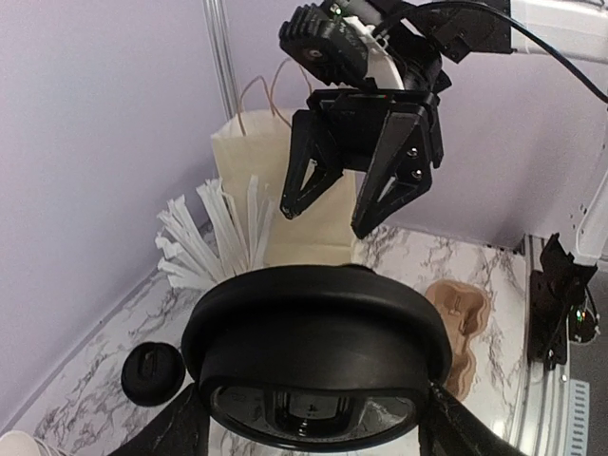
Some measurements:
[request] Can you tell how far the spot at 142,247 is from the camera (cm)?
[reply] 63.1 cm
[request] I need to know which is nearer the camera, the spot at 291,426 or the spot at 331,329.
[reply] the spot at 331,329
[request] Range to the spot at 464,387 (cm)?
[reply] 33.5 cm
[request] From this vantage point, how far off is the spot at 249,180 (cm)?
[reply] 49.2 cm
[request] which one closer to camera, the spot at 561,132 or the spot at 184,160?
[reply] the spot at 561,132
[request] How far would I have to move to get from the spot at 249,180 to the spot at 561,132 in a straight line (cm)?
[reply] 57.0 cm
